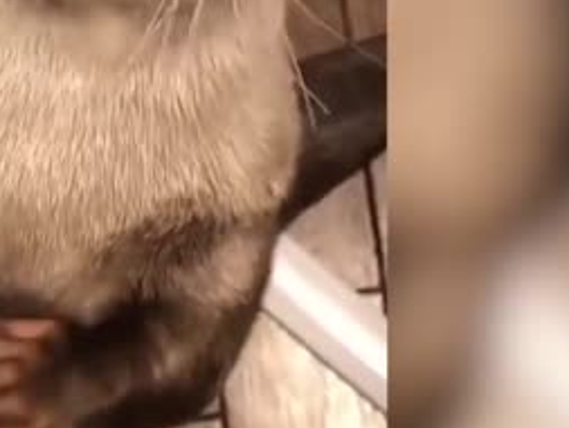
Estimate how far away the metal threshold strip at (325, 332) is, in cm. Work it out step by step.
Opposite edges: (282, 235), (384, 410)
Actual span: about 7.8 cm
Span in the image = sqrt((384 - 282)^2 + (410 - 235)^2) = 203 px
Focal length: about 2180 px
Depth = focal length * actual span / span in the image = 2180 * 7.8 / 203 = 83.8 cm
